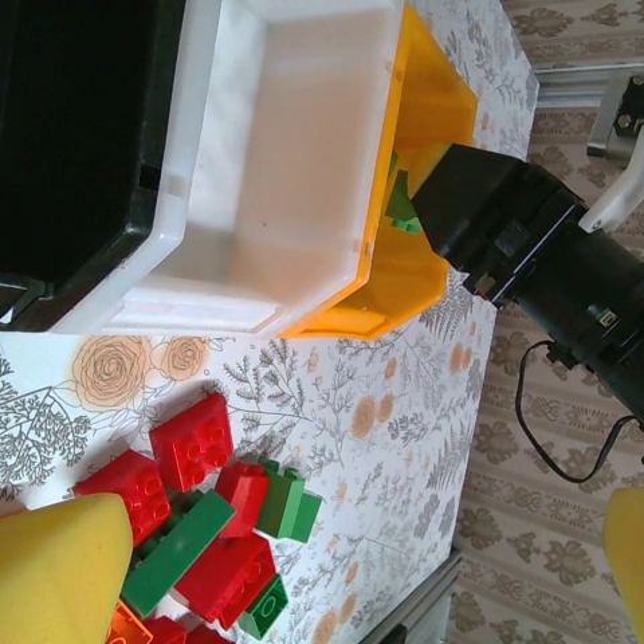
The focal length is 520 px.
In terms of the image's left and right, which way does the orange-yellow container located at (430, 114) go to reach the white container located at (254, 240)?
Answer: left
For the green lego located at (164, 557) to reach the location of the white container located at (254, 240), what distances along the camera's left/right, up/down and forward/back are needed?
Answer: 3.8 cm to the right, 16.0 cm up and 3.0 cm forward
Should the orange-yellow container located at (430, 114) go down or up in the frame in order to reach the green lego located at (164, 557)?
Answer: down
